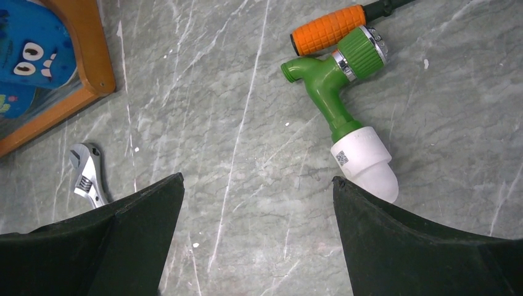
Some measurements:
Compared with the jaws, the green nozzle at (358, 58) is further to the right in the image.
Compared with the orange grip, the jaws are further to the left in the image.
